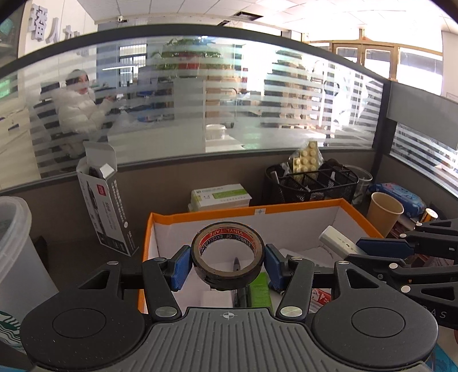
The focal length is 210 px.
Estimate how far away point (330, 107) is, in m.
0.398
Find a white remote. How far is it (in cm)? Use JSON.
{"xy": [331, 237], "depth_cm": 17.5}
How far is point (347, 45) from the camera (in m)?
3.129
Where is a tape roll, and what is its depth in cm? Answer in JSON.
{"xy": [223, 280], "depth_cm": 12.5}
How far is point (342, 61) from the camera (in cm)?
34.5
